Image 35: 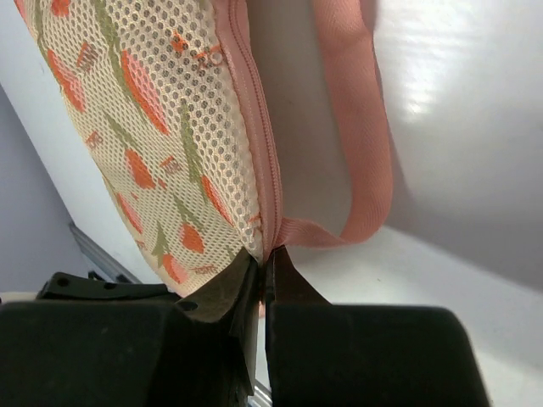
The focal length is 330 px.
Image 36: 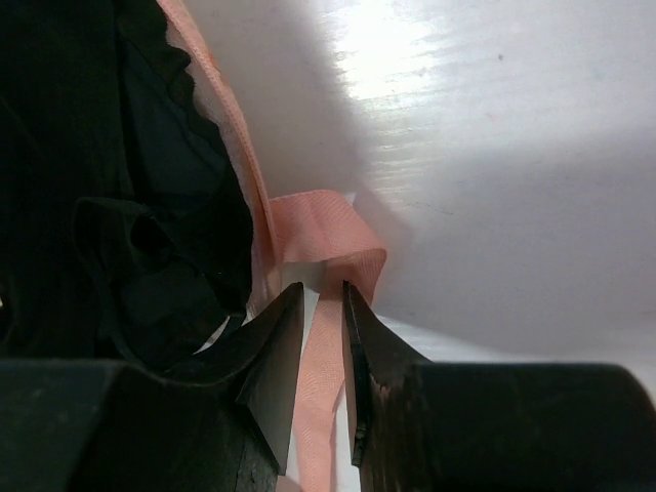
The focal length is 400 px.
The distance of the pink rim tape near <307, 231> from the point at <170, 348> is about 78 millimeters.
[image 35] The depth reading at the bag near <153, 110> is 141 millimeters.
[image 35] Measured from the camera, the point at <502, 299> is 127 millimeters away.
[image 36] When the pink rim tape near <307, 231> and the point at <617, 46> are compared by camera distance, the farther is the pink rim tape near <307, 231>.
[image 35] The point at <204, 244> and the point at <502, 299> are 134 millimeters apart.
